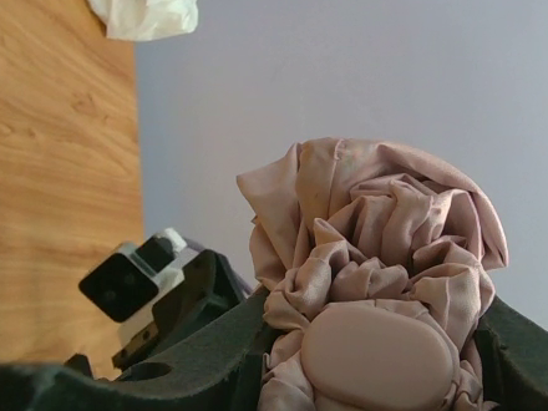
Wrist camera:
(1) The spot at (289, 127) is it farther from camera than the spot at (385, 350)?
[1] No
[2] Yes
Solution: 2
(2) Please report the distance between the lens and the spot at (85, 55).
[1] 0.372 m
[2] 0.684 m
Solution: 2
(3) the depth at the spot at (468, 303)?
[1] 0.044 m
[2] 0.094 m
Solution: 2
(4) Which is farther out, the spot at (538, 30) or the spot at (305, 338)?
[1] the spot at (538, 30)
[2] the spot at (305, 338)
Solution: 1
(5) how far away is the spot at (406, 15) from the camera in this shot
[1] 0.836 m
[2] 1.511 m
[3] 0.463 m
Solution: 1
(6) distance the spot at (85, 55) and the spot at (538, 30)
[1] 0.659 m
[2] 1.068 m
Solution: 1
